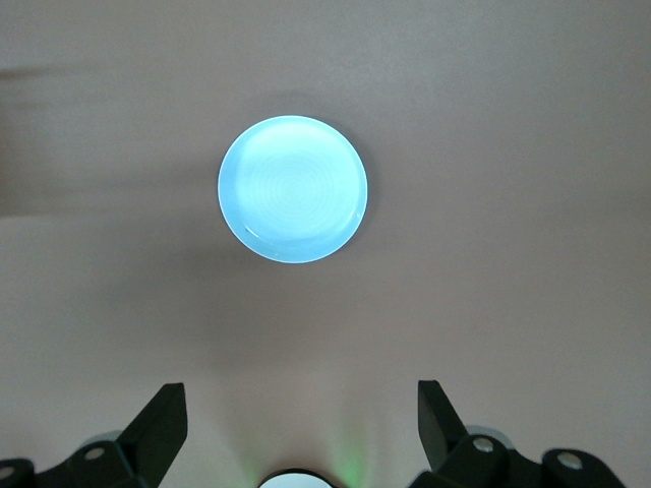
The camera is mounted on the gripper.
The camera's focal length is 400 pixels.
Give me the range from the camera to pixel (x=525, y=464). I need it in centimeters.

10.3 centimeters from the camera.

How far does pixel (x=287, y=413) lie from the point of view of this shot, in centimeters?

About 62.2 centimeters.

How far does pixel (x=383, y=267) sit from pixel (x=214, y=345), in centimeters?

My estimate is 27.4 centimeters.

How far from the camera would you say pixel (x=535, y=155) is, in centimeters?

Roughly 48.7 centimeters.

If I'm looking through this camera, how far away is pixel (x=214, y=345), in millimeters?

Pixel (x=214, y=345) sits about 579 millimeters away.

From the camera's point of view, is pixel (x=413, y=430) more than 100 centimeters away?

nope

